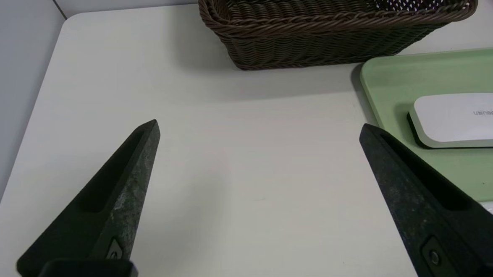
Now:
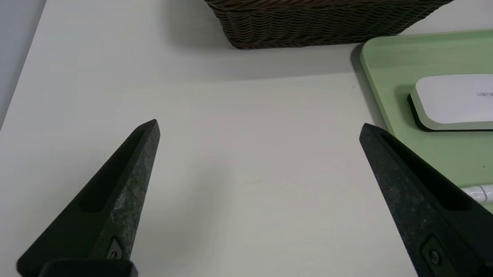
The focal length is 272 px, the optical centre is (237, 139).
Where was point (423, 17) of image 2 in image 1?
[419, 39]
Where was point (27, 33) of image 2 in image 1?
[44, 57]
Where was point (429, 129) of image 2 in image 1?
[428, 147]
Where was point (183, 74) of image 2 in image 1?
[190, 95]
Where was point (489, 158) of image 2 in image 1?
[489, 175]
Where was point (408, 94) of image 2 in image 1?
[407, 113]
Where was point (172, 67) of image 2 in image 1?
[180, 88]
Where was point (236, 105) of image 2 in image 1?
[241, 125]
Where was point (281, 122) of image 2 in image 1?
[284, 141]
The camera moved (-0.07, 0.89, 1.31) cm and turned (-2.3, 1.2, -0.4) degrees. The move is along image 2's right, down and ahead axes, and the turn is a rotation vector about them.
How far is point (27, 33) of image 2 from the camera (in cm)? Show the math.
Same point in image 1: (44, 57)
Lens distortion: small
Without the rotation = (44, 57) rotated by (2.3, -1.2, 0.4) degrees = (33, 42)
Disparity in y = 42 - 33 = 9 px, too small to triangulate
Depth by eye ≈ 36.6 cm
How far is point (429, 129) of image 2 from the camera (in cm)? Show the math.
Same point in image 1: (428, 147)
Lens distortion: small
Without the rotation = (428, 147) rotated by (2.3, -1.2, 0.4) degrees = (420, 137)
Disparity in x = 420 - 429 = -9 px, too small to triangulate
Depth by eye ≈ 29.4 cm
